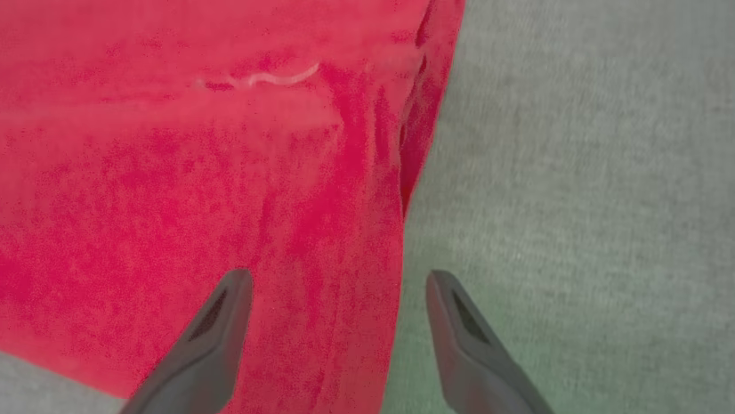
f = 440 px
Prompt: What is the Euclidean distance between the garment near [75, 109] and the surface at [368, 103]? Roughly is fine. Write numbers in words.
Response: Four inches

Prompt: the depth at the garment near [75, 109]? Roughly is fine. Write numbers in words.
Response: Six inches

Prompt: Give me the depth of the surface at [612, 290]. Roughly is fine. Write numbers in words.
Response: Five inches

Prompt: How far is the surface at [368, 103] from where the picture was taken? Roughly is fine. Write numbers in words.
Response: Five inches

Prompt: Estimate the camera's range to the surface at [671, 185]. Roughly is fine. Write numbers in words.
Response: Six inches

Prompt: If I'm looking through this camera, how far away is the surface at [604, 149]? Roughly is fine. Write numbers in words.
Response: Six inches

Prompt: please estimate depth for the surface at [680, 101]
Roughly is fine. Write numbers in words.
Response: Six inches

